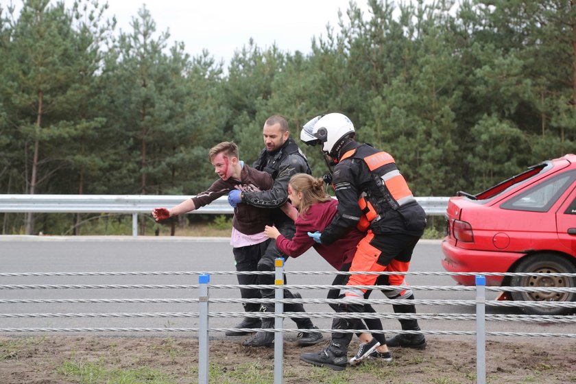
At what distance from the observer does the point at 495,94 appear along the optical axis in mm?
58094

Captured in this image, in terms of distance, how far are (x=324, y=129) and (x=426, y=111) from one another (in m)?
48.4

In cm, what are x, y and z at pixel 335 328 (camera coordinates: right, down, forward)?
(37, 105, 1173)

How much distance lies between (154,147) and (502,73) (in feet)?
86.5

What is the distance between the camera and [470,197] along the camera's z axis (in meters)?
16.8

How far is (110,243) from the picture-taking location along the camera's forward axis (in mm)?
28187

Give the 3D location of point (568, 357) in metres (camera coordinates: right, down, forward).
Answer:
(2.22, 1.31, 12.09)

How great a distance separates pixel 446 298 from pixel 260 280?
17.4 ft

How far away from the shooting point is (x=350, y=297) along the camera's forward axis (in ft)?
36.0

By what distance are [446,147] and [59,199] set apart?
98.9ft

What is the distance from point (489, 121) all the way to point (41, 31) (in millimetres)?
19270

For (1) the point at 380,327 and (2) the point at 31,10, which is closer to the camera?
(1) the point at 380,327

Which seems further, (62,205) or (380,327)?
(62,205)

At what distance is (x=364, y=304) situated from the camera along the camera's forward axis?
10.9 metres

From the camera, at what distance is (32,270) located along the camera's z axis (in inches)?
851

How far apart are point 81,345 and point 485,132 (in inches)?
1734

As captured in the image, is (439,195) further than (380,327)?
Yes

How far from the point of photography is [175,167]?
7387 centimetres

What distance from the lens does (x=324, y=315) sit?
9867 mm

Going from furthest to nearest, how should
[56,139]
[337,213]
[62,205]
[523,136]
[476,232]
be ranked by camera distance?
1. [56,139]
2. [523,136]
3. [62,205]
4. [476,232]
5. [337,213]

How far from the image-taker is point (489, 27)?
6072 cm

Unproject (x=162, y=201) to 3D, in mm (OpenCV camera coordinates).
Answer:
(-2459, 194, 29812)

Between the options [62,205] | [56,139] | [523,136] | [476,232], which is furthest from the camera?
[56,139]
